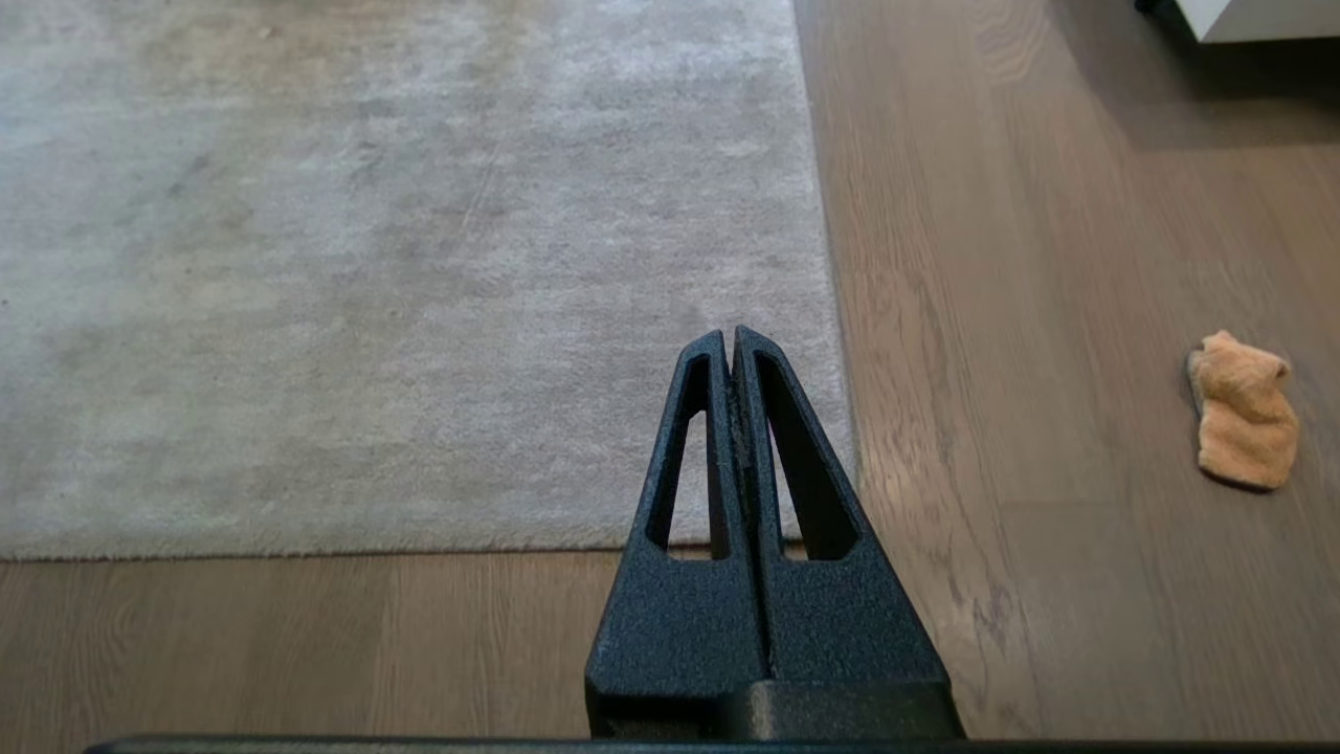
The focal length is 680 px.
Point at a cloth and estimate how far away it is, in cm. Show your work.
Pixel: (1244, 412)
Edge pixels: (1237, 340), (1253, 487)
Size in pixels = sqrt((1253 - 1237)**2 + (487 - 340)**2) = 148 px
True size ~ 15.6 cm
Depth = focal length * true size / size in pixels = 680 * 15.6 / 148 = 71.7 cm
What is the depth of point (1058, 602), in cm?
66.1
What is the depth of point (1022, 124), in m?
0.936
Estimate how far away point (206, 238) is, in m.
0.893
